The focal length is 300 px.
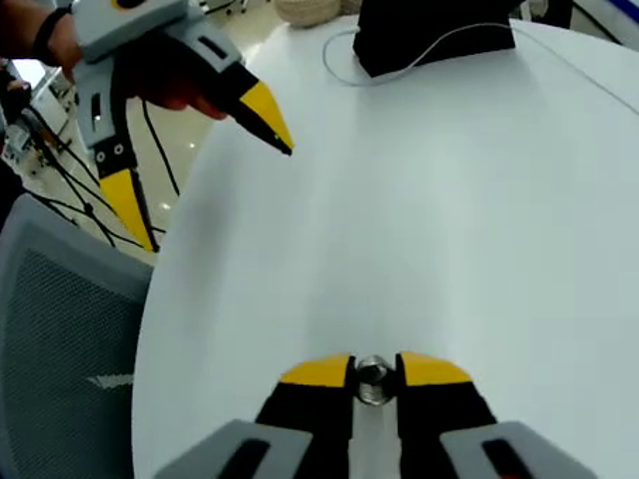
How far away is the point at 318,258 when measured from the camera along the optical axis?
225mm

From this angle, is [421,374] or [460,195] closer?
[421,374]

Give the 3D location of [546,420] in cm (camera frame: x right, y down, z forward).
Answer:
(14.2, 12.9, 12.8)

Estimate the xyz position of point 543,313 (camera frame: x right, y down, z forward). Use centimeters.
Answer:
(15.3, 5.7, 16.0)

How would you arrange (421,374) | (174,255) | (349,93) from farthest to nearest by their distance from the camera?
1. (349,93)
2. (174,255)
3. (421,374)

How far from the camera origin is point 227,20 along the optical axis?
267.6 cm

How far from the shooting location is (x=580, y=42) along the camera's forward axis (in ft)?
0.88

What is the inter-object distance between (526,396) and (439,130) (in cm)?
24.0

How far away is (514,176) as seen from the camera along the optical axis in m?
0.21

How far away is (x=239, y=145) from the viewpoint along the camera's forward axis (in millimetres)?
307

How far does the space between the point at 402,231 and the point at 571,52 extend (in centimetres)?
42.5

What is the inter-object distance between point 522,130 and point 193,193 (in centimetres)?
34.2

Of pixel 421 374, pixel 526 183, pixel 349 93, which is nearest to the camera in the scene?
pixel 421 374

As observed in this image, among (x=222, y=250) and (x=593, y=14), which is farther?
(x=593, y=14)

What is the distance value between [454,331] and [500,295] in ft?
0.14

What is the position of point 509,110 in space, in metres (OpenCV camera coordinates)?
(0.194, -0.134, 0.241)

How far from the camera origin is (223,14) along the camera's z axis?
9.328ft

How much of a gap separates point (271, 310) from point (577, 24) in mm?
3284

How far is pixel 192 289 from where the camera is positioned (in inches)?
9.51

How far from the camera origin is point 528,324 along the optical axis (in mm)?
161

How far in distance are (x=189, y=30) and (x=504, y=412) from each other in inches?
12.71

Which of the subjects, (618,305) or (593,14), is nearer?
(618,305)

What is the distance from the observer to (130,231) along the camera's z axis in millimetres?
135
